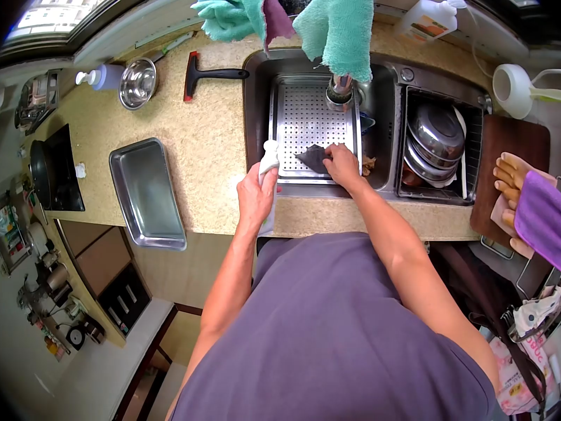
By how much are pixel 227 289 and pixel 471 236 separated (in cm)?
74.2

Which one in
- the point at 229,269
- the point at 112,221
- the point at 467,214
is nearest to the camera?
the point at 229,269

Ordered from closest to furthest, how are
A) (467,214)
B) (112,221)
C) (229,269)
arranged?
(229,269) < (467,214) < (112,221)

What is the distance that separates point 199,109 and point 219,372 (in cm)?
54.8

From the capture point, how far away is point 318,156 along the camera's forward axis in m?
0.588

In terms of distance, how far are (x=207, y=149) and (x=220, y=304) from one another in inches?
14.80

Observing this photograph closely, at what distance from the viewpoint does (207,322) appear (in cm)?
34.8

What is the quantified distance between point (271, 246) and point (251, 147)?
0.269 metres

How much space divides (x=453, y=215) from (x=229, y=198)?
66.1cm

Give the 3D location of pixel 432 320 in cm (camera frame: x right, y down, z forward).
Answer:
(18.7, 13.5, 19.2)

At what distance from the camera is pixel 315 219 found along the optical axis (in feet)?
1.862

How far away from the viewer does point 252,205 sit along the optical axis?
400mm

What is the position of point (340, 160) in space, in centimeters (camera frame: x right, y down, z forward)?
(14.4, -12.2, 49.9)

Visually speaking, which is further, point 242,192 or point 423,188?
point 423,188

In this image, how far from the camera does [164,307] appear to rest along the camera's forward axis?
6.742 ft

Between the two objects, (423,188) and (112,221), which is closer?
(423,188)

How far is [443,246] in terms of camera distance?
0.582 meters

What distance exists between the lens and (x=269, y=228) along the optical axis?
505mm

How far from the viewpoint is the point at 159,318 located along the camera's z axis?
75.21 inches

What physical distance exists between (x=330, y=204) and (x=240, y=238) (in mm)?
259

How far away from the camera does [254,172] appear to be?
16.40 inches

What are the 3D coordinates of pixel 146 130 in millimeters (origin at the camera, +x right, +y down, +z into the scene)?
(-398, -238, 520)
